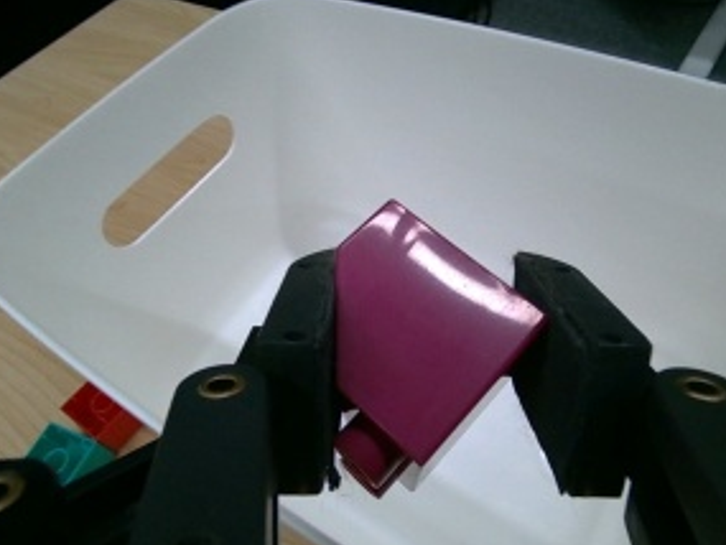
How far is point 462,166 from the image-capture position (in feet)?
0.888

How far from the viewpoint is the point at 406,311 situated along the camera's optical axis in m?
0.091

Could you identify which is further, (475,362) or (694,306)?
(694,306)

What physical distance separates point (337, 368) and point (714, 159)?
17.4 centimetres

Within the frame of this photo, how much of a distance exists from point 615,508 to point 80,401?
0.874ft

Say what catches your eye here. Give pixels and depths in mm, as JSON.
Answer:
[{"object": "magenta block", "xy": [426, 345], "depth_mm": 88}]

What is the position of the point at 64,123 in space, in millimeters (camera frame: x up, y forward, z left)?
(128, 483, 254)

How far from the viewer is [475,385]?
0.085 meters

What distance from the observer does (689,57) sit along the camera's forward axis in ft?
4.393

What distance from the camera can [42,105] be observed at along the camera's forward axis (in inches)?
19.83

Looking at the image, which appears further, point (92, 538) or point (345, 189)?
point (345, 189)

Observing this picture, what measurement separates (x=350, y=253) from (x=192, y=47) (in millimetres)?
190

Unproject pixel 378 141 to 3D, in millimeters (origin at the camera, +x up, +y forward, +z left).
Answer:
(69, 292, -8)

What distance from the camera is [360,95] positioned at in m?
0.275

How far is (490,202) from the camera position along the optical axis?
0.907ft

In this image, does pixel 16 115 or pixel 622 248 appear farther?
pixel 16 115

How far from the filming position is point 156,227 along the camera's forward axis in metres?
0.263

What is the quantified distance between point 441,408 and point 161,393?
0.228m
